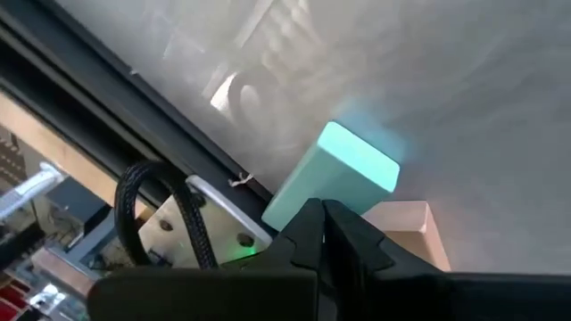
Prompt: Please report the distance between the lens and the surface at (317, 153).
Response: 9.9 centimeters

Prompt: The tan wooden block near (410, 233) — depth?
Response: 10.5 centimeters

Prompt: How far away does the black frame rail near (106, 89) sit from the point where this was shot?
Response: 12.2 centimeters

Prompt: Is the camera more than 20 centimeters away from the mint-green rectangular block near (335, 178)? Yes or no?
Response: no

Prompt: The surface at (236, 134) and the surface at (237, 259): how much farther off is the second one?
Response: 2.9 centimeters

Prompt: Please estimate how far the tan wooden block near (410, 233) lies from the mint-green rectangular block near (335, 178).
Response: 3.5 centimeters

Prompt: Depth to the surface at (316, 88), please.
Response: 9.9 centimeters

